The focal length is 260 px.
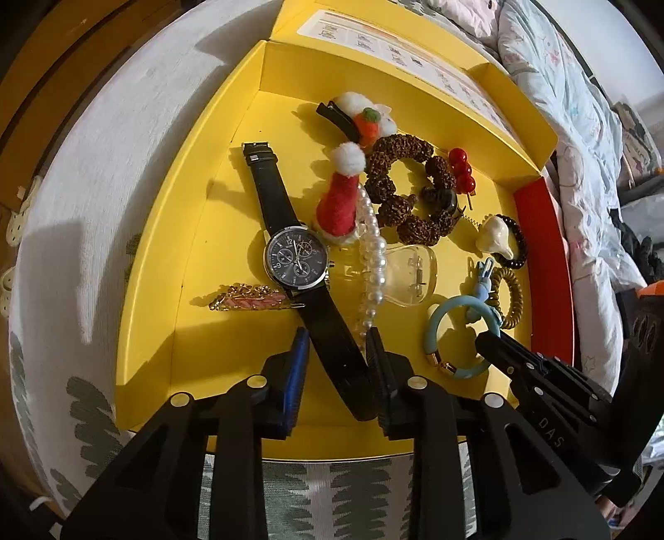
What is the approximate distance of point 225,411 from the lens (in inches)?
2.46

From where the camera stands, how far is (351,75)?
16.6cm

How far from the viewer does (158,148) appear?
13.2 centimetres

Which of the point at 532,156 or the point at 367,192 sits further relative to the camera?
the point at 532,156

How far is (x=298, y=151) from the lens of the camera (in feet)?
0.572

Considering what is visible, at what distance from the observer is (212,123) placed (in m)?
0.113

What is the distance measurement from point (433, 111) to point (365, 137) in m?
0.087

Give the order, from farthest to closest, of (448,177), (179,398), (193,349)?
(448,177) → (193,349) → (179,398)

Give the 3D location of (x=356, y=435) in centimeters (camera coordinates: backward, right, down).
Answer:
(-11.8, 1.3, 9.0)

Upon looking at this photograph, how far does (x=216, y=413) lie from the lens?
66mm

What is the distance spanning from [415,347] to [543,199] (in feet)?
0.796

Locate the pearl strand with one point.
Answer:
(372, 266)

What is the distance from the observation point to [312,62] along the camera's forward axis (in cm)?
15.6

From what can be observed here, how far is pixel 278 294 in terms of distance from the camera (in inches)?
5.58

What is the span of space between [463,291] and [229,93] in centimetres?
21.8

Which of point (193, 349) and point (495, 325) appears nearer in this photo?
point (193, 349)

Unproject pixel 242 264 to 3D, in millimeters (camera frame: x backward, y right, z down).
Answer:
(-144, -53, -4)

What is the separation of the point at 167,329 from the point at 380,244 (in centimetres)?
12.2

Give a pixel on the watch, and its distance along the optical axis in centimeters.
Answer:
[296, 260], 14.4 centimeters
